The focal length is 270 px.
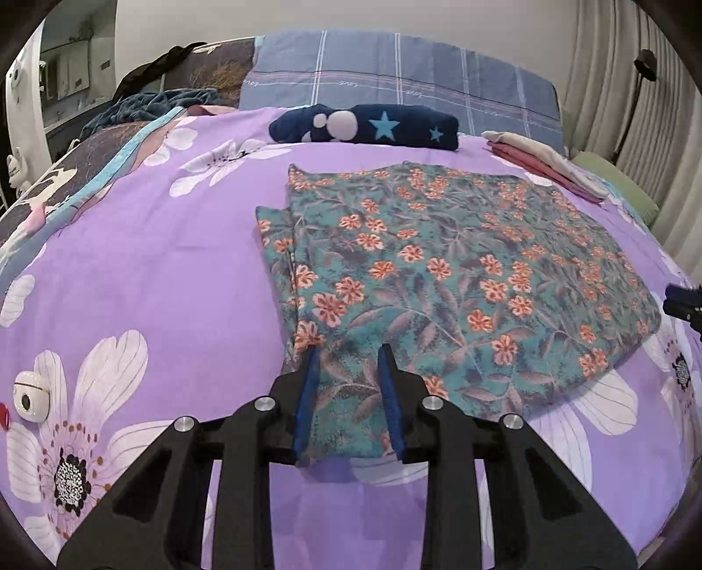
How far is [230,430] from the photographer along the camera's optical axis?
0.205ft

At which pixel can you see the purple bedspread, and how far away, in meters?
(145, 272), 0.185 meters

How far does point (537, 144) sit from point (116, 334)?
27.65 inches

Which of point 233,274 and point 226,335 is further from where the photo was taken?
point 233,274

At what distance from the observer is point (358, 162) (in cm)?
32.8

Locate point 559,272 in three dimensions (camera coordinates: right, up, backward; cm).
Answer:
(19.0, 1.1, -18.7)

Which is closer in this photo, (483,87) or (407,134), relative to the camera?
(407,134)

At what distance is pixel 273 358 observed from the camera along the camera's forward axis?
133 mm

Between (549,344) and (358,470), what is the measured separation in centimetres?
14.1

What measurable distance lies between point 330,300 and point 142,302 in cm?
14.8

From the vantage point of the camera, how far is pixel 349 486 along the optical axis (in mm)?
89

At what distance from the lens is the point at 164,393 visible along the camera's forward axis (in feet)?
0.381

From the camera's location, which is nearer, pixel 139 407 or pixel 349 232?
pixel 139 407

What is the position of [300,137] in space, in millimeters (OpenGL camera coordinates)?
(-91, 288, -466)

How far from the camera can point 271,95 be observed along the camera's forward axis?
0.738 m

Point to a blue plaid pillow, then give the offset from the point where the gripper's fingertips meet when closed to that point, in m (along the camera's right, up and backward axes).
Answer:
(395, 70), offset (0.185, 0.855, -0.654)

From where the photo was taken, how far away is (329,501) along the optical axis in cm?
8.4

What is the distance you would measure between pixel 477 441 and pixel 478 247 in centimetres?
16.9

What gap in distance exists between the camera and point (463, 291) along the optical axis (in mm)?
161

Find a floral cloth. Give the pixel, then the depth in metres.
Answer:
(448, 281), 0.166 metres
